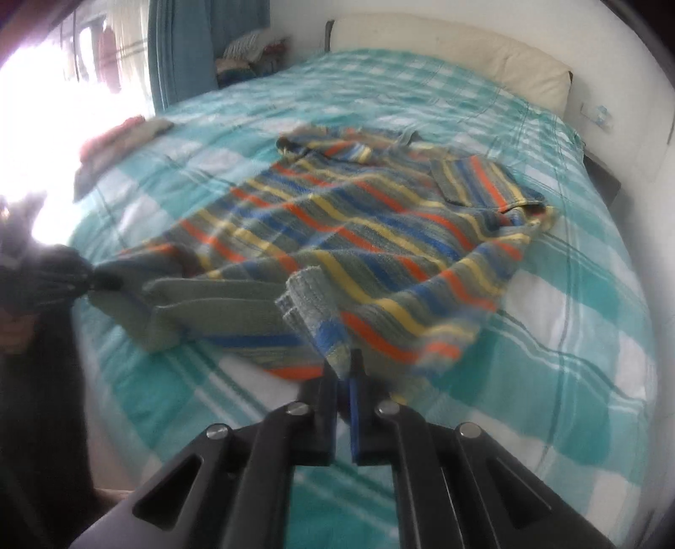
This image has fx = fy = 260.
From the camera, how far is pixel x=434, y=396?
6.0 inches

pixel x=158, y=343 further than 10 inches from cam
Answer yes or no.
no

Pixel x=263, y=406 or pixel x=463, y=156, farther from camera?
pixel x=463, y=156

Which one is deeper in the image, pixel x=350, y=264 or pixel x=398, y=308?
pixel x=350, y=264

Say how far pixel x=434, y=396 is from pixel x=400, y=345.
1.7 inches

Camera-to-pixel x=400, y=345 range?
6.3 inches

